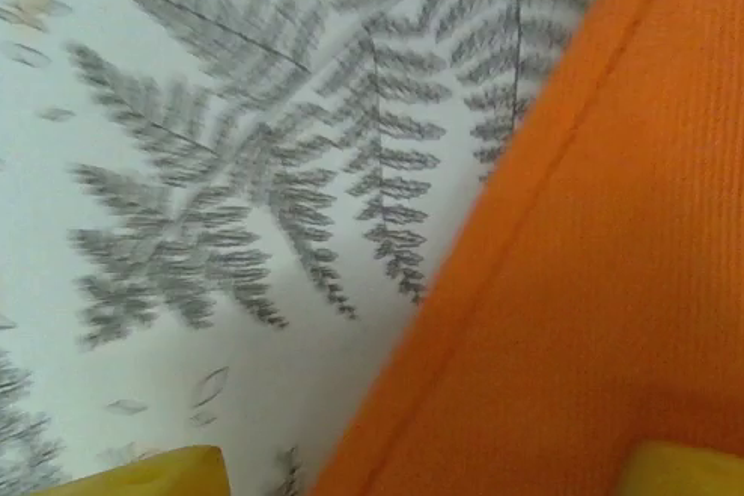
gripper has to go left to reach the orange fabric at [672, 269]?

no

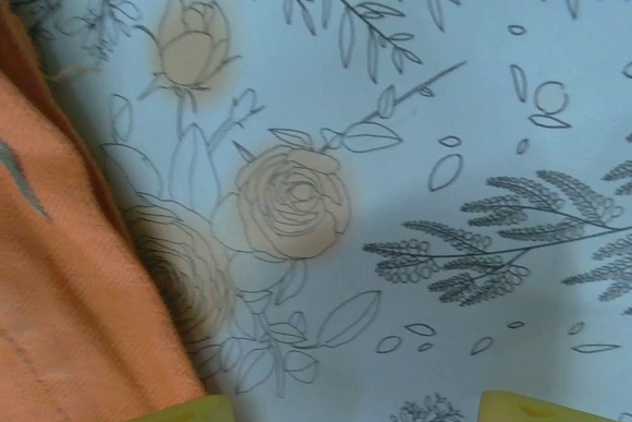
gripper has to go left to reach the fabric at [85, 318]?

yes

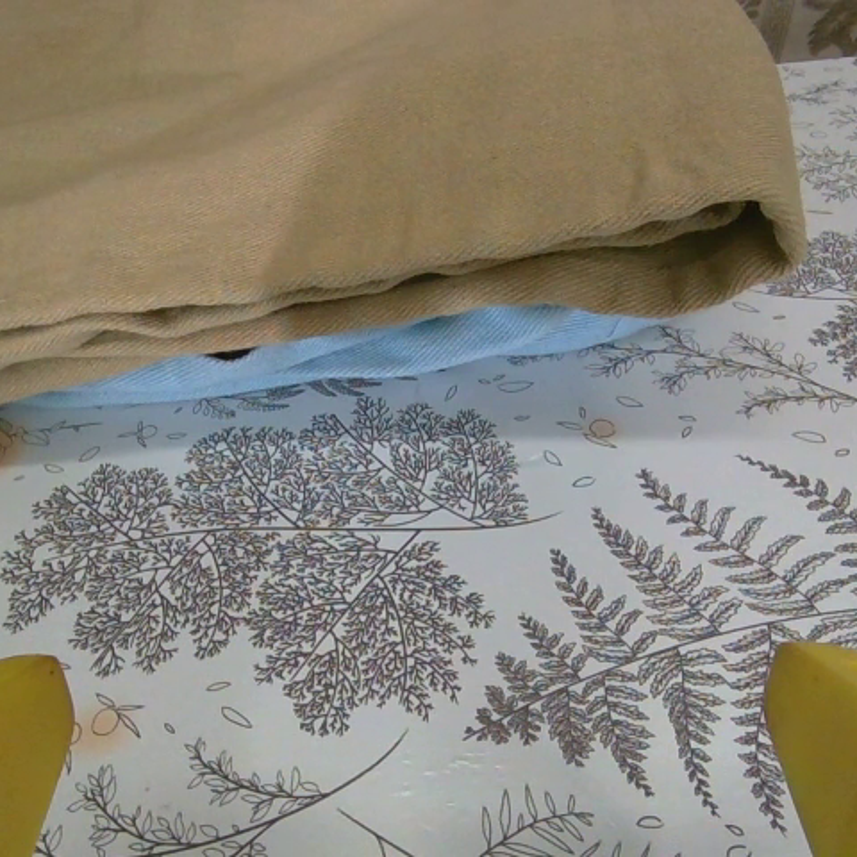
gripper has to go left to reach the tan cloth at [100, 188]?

yes

